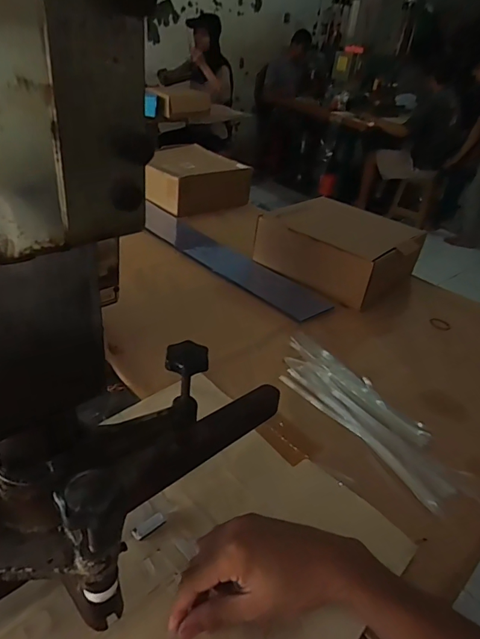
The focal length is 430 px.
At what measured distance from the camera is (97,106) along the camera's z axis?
17.3 cm

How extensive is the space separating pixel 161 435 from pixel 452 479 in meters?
0.335

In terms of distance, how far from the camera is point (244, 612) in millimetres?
322

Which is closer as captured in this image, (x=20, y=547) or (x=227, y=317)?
(x=20, y=547)

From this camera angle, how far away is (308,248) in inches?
32.30

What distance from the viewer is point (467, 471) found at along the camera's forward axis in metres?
0.481

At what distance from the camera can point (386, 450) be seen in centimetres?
50.7

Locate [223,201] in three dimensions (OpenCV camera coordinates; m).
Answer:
(-0.043, -0.312, 1.147)

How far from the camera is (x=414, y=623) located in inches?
12.59

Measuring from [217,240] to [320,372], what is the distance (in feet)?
1.548

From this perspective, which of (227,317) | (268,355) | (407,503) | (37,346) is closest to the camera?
(37,346)

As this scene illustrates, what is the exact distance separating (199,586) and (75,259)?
0.843ft

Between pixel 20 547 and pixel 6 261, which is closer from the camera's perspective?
pixel 6 261

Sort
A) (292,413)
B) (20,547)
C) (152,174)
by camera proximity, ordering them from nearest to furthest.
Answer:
1. (20,547)
2. (292,413)
3. (152,174)

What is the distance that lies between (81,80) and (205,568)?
1.050 feet

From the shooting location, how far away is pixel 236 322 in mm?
714

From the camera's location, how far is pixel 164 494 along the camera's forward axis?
437mm

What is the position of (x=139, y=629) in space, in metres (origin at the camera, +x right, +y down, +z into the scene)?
(-0.079, 0.243, 0.338)

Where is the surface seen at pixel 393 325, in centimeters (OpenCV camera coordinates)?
(26.7, 1.0, 74.8)

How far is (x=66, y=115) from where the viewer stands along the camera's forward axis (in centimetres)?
16.7

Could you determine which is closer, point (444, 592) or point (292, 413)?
point (444, 592)

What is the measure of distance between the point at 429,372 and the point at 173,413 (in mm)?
422

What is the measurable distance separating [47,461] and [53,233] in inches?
6.10
